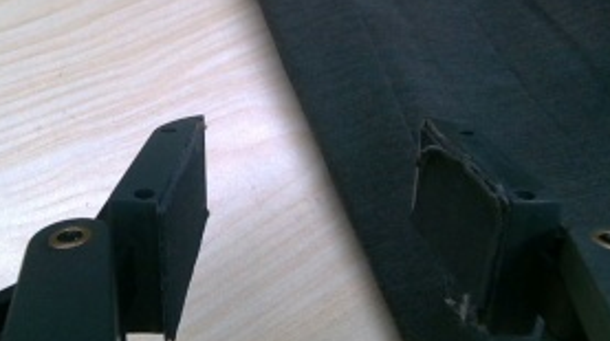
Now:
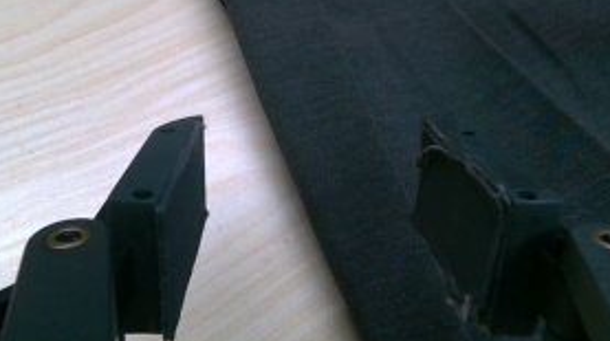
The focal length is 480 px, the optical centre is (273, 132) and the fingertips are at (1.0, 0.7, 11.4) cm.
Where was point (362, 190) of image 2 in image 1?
[378, 155]
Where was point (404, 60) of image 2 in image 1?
[421, 32]
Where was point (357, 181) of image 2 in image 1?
[374, 147]
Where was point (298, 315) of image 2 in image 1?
[332, 267]
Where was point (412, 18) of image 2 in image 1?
out of view
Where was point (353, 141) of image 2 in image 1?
[369, 109]
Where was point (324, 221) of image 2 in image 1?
[343, 185]
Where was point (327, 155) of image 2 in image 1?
[345, 122]
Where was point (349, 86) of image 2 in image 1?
[366, 56]
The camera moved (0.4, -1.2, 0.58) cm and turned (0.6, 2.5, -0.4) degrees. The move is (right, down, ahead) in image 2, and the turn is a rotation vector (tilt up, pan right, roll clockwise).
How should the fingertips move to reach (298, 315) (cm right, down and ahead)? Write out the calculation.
In image 1: (332, 267)
Lens distortion: small
Corrected for the turn = (332, 267) rotated by (-0.6, -2.5, 0.4) degrees = (310, 272)
Parallax in y = 272 - 315 = -43 px
Pixels from centre = 272 - 132 = 140 px
Depth = (focal length * move down - pixels from centre * move ahead) / parallax = (480 * (-1.2) - 140 * 0.58) / (-43) = (-576 - 81.2) / (-43) = -657.2 / (-43) = 15.3 cm
Right of the camera = (x - centre x) * depth / focal length = (298 - 273) * 15.3 / 480 = 0.8 cm
Down from the camera = (y - centre y) * depth / focal length = (315 - 132) * 15.3 / 480 = 5.8 cm
From the fingertips = (right, down, depth) - fingertips = (0.8, 5.8, 15.3) - (1.0, 0.7, 11.4) = (-0.2, 5.1, 3.9) cm
Between the fingers? no
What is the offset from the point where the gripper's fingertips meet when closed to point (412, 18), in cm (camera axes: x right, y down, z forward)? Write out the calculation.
In image 1: out of view, so can't triangulate
Depth ≈ 22.9 cm
Right of the camera = (x - centre x) * depth / focal length = (412 - 273) * 22.9 / 480 = 6.6 cm
Down from the camera = (y - centre y) * depth / focal length = (18 - 132) * 22.9 / 480 = -5.4 cm
From the fingertips = (right, down, depth) - fingertips = (6.6, -5.4, 22.9) - (1.0, 0.7, 11.4) = (5.6, -6.1, 11.5) cm
Between the fingers? no
